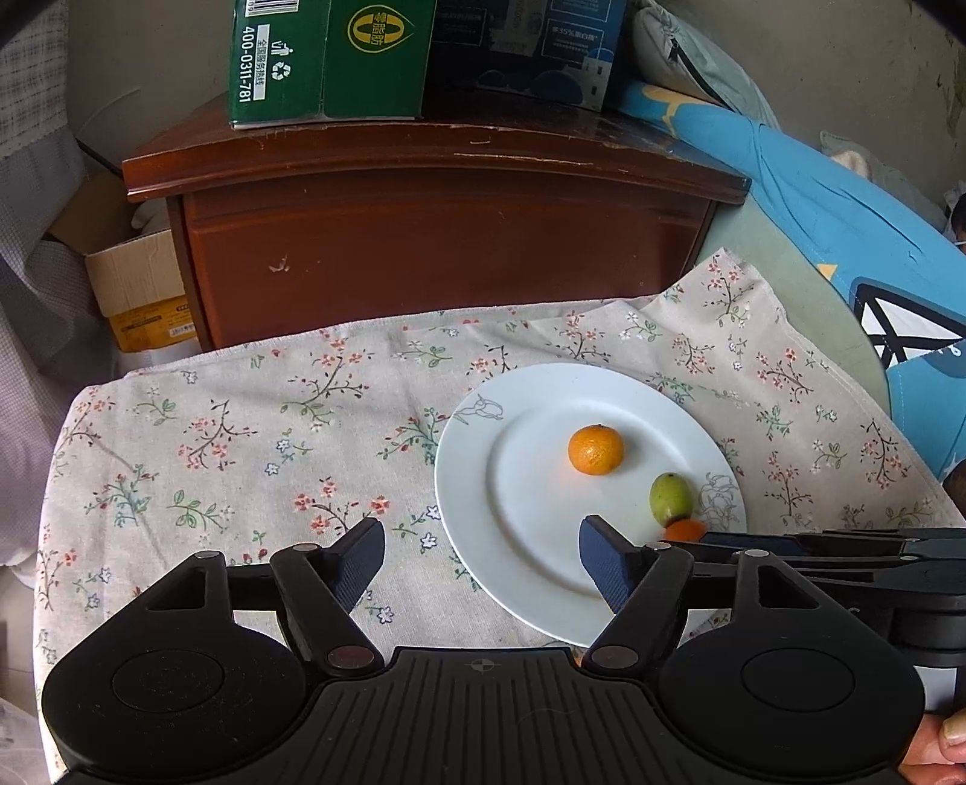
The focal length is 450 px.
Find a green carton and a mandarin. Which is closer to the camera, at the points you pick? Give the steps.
Green carton: pixel (326, 61), depth: about 17.5 cm
Mandarin: pixel (595, 450), depth: about 26.3 cm
Compare the depths: 17.5 < 26.3
Closer to the camera: green carton
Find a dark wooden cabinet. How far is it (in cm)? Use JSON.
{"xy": [447, 254], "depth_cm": 31.4}
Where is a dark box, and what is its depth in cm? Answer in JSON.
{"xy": [525, 43], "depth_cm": 37.0}
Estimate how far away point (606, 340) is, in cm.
38.2
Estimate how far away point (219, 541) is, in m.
0.209
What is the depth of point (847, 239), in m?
0.249
